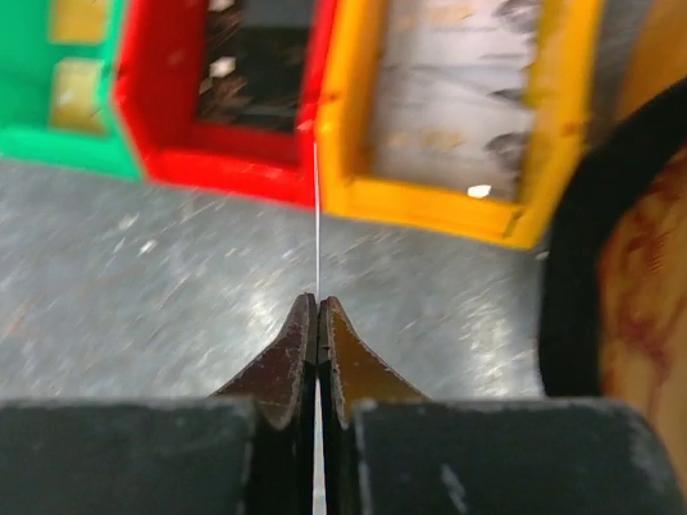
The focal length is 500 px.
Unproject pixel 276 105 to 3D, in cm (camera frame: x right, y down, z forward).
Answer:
(-4.4, -10.0, 32.6)

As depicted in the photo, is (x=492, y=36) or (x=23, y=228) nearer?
(x=492, y=36)

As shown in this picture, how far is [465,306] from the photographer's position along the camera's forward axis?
31.6cm

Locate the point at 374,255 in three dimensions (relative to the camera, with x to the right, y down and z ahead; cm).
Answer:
(2.0, -0.1, 32.6)

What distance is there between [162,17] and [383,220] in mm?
181

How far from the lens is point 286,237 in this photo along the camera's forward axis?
337 mm

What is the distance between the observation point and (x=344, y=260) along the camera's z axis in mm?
330

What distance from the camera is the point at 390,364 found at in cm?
32.6

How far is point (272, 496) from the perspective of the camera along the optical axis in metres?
0.049

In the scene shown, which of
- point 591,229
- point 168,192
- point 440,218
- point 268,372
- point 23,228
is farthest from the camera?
point 23,228

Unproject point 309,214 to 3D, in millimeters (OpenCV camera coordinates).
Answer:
(-23, -29, 334)

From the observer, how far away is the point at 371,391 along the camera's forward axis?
8.1cm

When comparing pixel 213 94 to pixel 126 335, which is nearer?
pixel 213 94

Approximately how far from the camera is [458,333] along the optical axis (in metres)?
0.318

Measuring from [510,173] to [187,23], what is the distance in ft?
0.731

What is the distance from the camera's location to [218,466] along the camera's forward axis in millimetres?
31

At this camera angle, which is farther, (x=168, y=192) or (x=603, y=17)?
(x=168, y=192)

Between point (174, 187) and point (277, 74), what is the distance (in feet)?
0.351

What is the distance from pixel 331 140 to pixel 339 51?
0.043 metres

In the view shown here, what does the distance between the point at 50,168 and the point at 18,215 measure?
1.82 inches

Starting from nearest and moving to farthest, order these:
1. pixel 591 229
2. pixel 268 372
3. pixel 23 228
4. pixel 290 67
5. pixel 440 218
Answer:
pixel 268 372
pixel 591 229
pixel 440 218
pixel 290 67
pixel 23 228

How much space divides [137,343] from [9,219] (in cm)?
14.5

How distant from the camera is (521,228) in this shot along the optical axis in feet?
0.889
